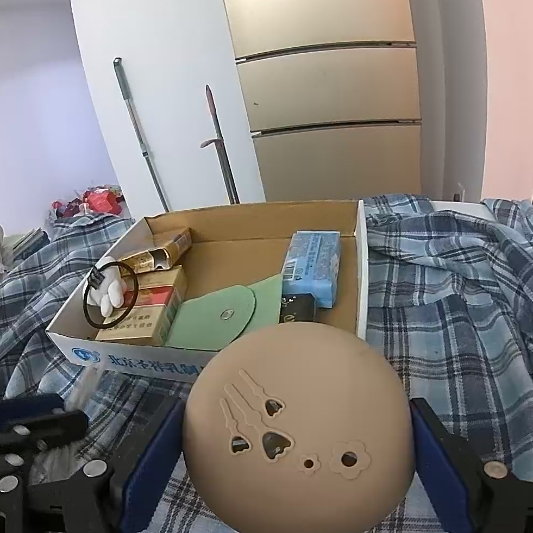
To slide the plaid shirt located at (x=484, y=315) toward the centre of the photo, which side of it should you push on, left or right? Right
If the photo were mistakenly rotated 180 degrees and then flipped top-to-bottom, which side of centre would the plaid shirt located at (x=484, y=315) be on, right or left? Left
